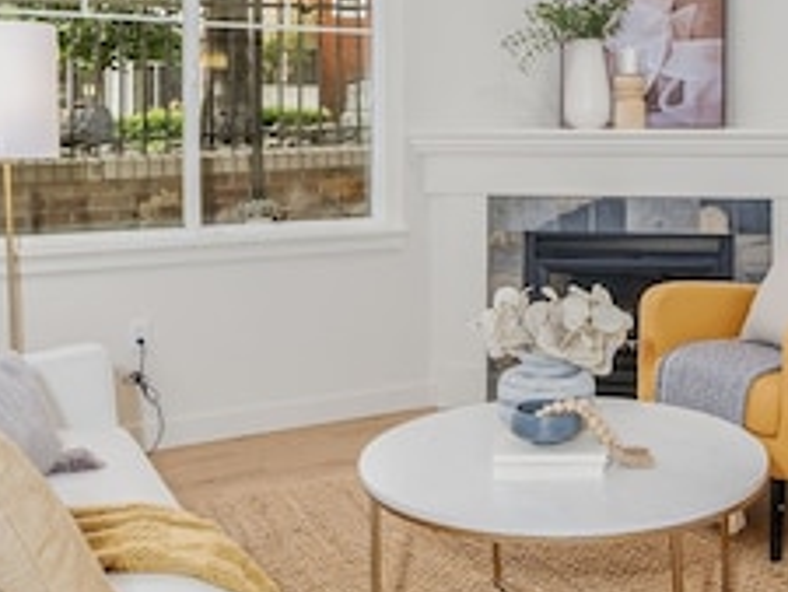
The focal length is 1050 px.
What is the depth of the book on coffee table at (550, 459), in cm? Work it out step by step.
Opposite edges: (490, 459), (609, 456)
True size ≈ 24.7 cm
Size in the image = √((609 − 490)² + (459 − 456)²) = 119 px
Distance = focal length × true size ÷ size in the image = 1050 × 24.7 ÷ 119 = 217.9 cm
